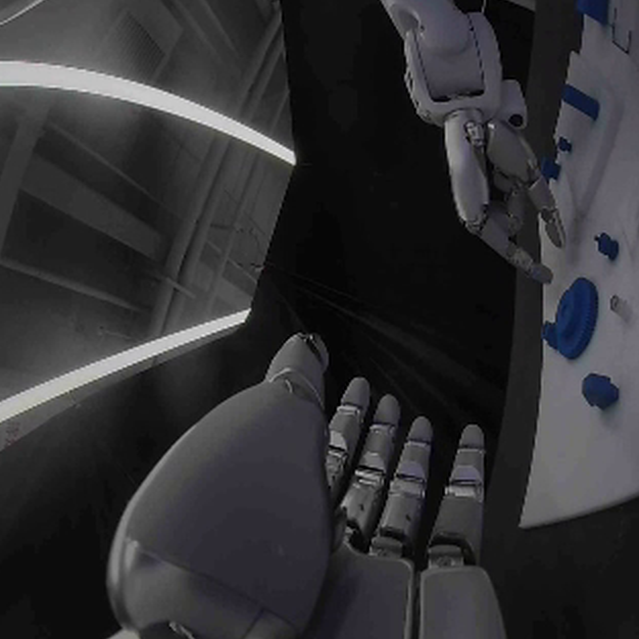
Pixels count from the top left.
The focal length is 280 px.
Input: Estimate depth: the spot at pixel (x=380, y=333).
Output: 1.18 meters, roughly.
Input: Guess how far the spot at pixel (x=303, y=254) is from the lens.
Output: Around 1.48 meters.
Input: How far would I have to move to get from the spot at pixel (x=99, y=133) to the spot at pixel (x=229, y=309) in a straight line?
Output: Best guess: 2.10 meters.
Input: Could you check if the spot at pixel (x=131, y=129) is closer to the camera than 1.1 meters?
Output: No
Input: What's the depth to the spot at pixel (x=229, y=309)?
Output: The spot at pixel (x=229, y=309) sits about 3.25 meters away.
